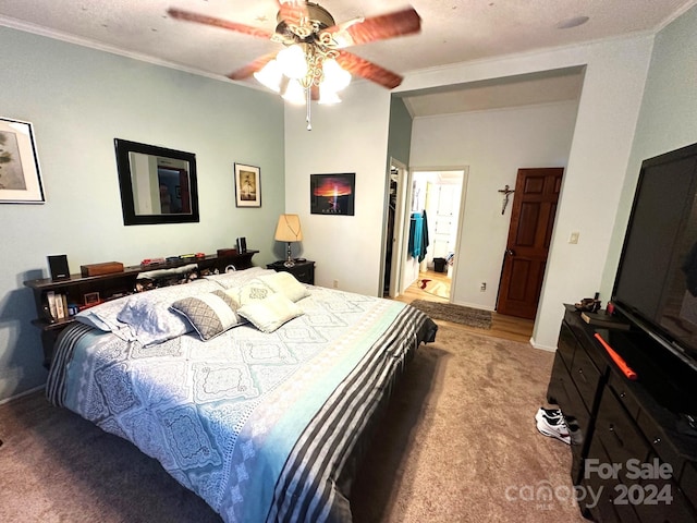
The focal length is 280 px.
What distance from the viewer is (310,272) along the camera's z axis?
3.80 meters

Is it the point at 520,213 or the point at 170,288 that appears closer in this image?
the point at 170,288

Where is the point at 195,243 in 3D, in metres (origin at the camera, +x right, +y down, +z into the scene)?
(-1.57, -0.18, 2.92)

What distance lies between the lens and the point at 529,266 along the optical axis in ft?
12.4

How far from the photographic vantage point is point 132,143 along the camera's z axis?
7.71 feet

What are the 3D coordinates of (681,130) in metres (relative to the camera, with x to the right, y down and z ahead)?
(2.10, -0.83, 1.80)

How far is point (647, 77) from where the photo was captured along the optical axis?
2258mm

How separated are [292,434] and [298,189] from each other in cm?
328

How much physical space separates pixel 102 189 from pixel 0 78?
0.77m

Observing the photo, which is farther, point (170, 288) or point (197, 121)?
point (197, 121)

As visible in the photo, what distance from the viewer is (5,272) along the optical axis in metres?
1.90

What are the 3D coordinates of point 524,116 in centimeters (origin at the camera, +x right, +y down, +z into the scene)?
(221, -183, 357)

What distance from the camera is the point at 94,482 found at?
146cm

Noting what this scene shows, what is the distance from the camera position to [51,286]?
6.12 feet

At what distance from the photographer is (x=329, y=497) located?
962mm

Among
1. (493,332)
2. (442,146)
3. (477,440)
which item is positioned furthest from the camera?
(442,146)

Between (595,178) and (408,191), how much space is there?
2.27 metres

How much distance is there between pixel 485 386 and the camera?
233cm

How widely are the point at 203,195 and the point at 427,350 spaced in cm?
279

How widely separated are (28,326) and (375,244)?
3109 millimetres

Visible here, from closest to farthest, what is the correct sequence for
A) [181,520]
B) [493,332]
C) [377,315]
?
[181,520] < [377,315] < [493,332]

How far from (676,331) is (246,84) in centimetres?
397

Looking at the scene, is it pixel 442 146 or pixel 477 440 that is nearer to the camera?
pixel 477 440
